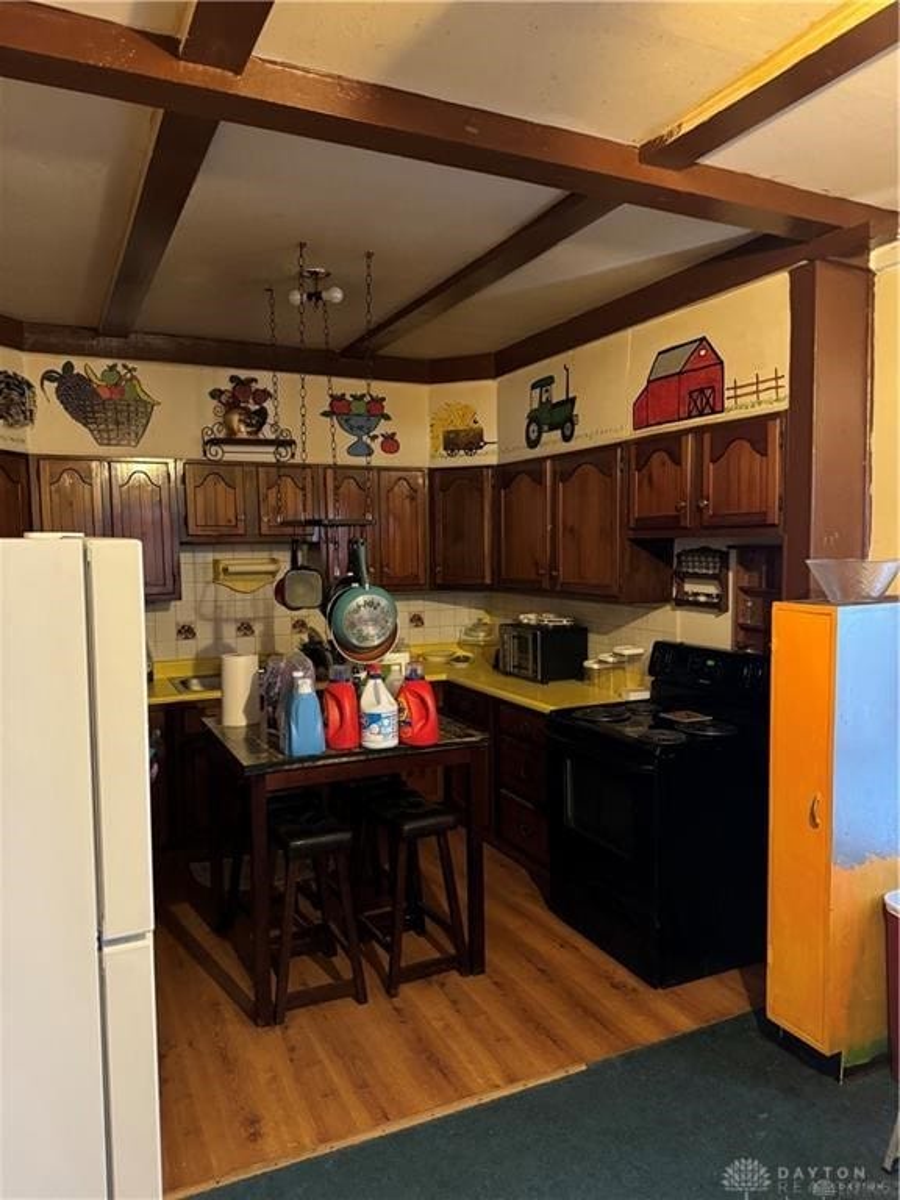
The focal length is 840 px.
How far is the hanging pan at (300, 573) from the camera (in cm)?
331.2
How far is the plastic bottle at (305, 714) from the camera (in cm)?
268.2
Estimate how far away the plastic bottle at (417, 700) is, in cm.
283.8
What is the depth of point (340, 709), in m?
2.770
